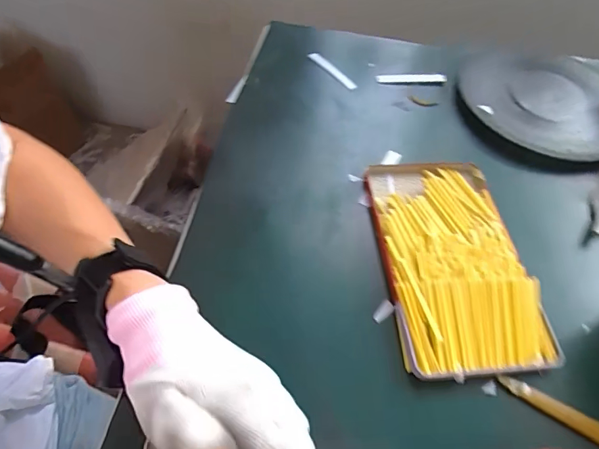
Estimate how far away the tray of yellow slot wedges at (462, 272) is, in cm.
36.5
